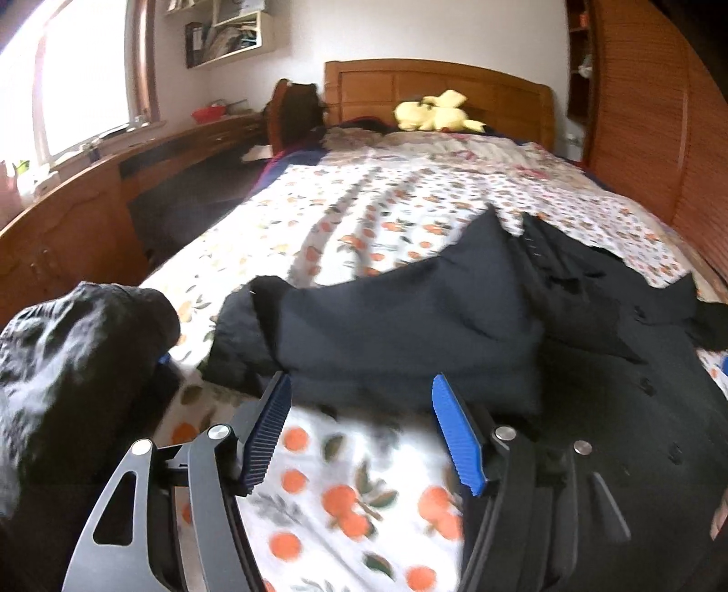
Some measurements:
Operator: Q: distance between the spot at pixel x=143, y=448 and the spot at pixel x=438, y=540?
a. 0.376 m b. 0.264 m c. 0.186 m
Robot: c
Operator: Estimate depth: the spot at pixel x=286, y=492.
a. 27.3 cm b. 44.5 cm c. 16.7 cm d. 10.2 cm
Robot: c
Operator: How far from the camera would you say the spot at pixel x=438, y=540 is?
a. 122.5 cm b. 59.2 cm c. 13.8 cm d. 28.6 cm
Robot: c
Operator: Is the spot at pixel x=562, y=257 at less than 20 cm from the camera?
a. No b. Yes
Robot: a
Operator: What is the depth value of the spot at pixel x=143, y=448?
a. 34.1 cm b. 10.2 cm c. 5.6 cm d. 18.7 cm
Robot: c
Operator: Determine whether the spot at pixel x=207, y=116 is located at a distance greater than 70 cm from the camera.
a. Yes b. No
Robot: a
